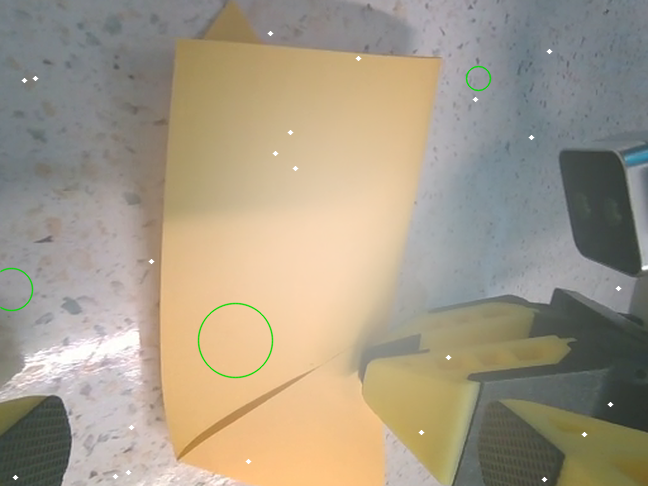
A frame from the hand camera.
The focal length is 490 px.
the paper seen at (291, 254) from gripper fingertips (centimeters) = 5.6
